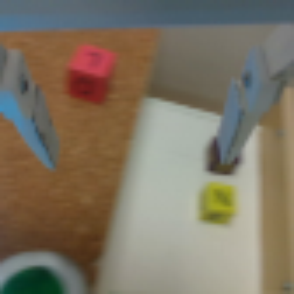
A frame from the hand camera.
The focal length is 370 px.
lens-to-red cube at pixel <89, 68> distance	32.9 cm.
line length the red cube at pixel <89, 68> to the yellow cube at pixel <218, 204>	22.3 cm.
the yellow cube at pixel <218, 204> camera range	43.9 cm.
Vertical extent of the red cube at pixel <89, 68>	3.8 cm.
